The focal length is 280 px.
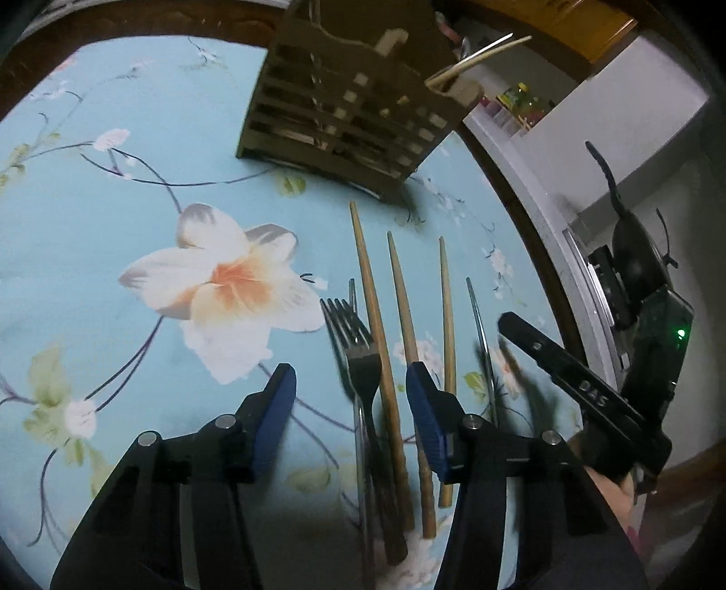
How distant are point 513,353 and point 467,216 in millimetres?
176

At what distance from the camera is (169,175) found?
0.147 m

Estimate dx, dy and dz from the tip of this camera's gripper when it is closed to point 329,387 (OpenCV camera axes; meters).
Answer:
(-0.010, 0.013, 0.014)

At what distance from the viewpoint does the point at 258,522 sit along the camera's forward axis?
94mm

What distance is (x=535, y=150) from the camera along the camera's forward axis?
65.3 centimetres

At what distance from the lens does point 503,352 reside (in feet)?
0.783

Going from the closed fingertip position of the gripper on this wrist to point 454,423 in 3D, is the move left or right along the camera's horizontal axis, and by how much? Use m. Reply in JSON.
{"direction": "right", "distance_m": 0.033}

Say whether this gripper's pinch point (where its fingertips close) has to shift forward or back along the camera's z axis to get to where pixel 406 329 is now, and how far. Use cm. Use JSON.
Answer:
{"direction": "forward", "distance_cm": 5.8}

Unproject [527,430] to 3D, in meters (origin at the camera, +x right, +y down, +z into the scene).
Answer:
(0.176, 0.131, 0.212)

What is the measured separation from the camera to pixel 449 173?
0.361 m

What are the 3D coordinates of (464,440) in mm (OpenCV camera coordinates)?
(34, 42, 71)

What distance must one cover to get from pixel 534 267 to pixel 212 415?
1.552ft

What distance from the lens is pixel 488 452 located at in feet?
0.203

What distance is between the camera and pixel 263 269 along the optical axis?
15.6cm

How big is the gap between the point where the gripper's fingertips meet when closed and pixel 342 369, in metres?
0.023

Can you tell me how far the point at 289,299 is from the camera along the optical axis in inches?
6.12

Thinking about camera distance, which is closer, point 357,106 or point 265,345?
point 265,345

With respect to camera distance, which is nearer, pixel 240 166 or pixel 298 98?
pixel 298 98

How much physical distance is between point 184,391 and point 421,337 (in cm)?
15.3

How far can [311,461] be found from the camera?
12.1cm

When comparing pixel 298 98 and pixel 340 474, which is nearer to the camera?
pixel 340 474

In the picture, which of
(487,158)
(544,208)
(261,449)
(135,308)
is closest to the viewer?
(261,449)

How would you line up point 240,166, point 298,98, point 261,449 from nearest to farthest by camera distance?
point 261,449, point 298,98, point 240,166

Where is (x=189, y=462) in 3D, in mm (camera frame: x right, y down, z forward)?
(-46, 47, 61)

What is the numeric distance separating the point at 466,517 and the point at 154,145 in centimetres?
26.1

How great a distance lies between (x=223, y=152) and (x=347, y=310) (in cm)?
15.3

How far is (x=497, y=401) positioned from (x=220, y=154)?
0.302 metres
